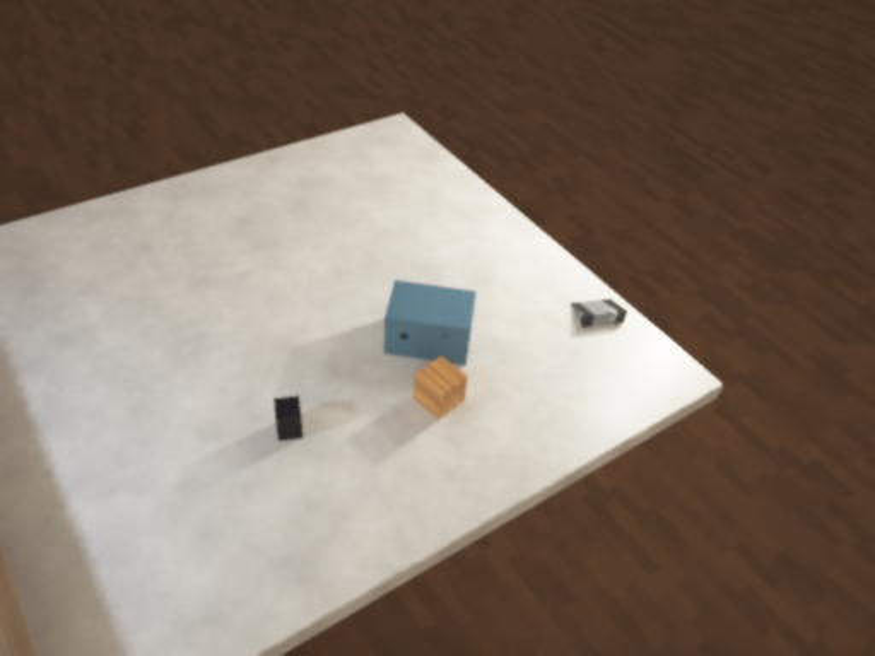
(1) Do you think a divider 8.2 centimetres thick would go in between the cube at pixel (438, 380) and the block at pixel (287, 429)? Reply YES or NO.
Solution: YES
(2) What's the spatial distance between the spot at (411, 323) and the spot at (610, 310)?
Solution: 30.0 centimetres
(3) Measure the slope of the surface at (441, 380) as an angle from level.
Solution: 1 degree
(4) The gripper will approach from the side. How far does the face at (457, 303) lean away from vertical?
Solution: 90 degrees
